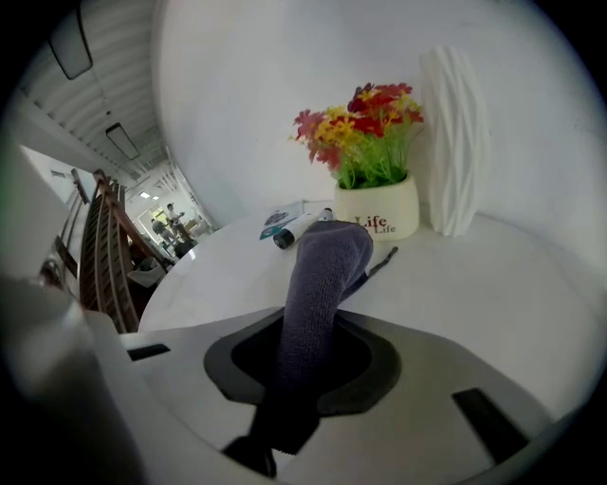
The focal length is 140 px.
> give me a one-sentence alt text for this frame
A wrist camera view of a dark grey cloth in front of a pot of red and yellow flowers and a white vase on a white table.
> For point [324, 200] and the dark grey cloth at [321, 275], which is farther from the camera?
point [324, 200]
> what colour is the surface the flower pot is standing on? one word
White
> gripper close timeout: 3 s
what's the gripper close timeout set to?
The gripper close timeout is set to 3 s.
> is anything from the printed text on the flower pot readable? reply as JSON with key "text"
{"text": "Life"}
